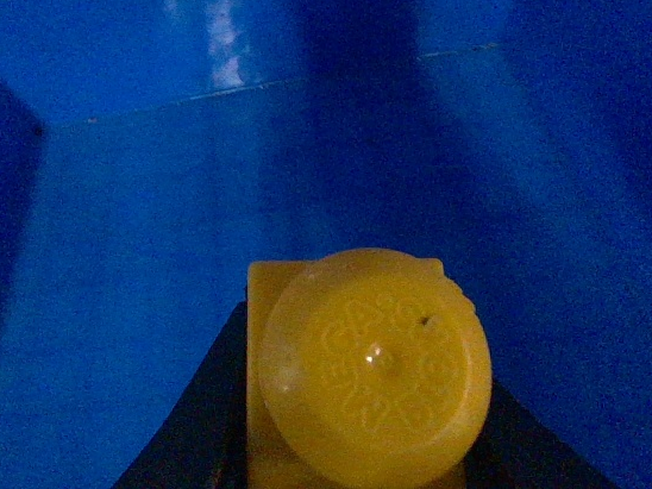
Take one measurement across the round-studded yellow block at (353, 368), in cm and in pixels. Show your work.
Actual size ≈ 3.0 cm
Edge pixels: (259, 368), (490, 368)
Size in pixels = 490 − 259 = 231 px
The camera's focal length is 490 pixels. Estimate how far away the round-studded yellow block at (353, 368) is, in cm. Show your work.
Distance = focal length × actual size / size in pixels = 490 × 3.0 / 231 = 6.4 cm
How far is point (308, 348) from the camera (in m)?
0.065
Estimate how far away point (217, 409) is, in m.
0.068
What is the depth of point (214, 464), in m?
0.061
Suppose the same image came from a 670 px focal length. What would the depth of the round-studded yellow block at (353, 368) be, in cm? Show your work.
Distance = focal length × actual size / size in pixels = 670 × 3.0 / 231 = 8.7 cm
